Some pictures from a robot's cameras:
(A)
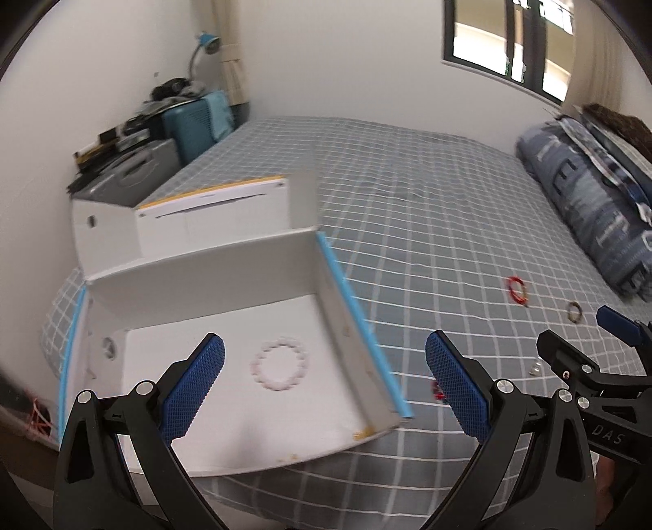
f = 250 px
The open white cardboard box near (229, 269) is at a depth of 11.7 in.
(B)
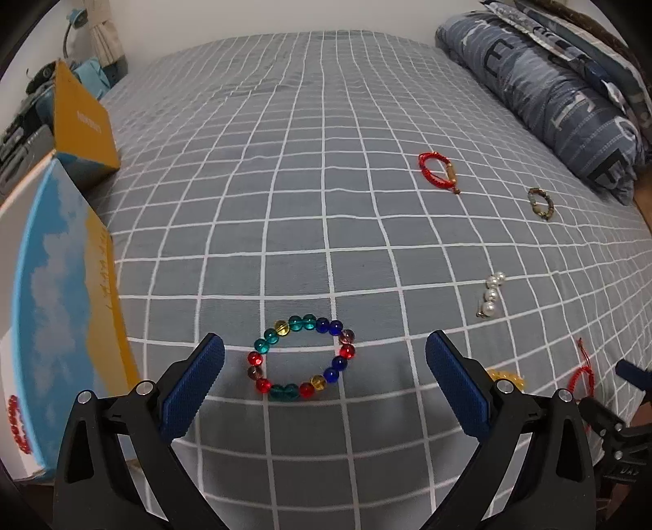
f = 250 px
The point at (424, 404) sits 5.5 in from the camera.
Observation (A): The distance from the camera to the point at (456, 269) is 17.1 in.
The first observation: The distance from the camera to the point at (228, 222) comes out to 18.9 in.
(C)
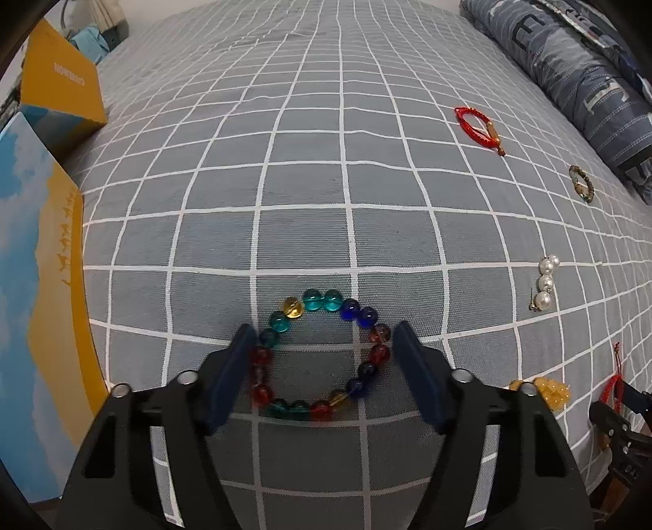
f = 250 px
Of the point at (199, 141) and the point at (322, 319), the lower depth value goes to the point at (322, 319).
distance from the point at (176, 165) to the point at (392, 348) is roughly 7.3 in
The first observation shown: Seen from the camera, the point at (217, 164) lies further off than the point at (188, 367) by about 28.7 in.
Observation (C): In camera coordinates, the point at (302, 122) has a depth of 6.8 in.
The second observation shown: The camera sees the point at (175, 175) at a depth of 10.0 in.
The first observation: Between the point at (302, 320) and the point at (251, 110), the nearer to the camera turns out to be the point at (302, 320).
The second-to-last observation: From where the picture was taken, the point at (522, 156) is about 12.9 in away.
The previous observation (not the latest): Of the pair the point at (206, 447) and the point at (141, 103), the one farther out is the point at (141, 103).
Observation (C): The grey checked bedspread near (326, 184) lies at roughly 5.6 in from the camera.
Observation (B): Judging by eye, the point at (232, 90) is 16.9 in from the camera.
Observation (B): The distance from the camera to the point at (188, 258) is 7.5 in.
